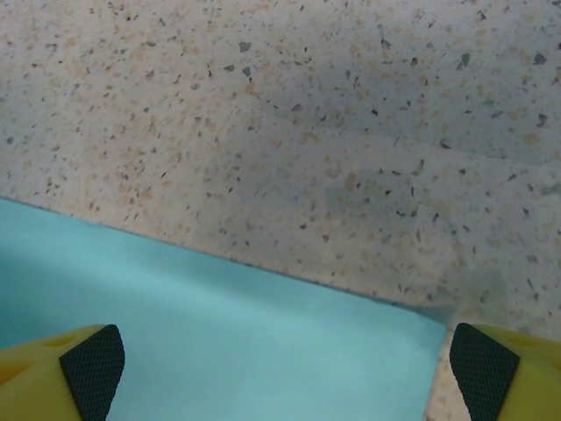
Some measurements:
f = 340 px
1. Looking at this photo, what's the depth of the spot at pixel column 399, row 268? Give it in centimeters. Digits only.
11.1
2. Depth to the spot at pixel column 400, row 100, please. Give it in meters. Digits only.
0.109
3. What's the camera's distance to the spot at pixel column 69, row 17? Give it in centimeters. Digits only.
13.7
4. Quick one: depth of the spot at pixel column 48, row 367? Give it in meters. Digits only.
0.067
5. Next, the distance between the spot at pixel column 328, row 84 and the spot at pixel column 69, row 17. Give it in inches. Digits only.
4.3
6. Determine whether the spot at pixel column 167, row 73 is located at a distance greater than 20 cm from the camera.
no
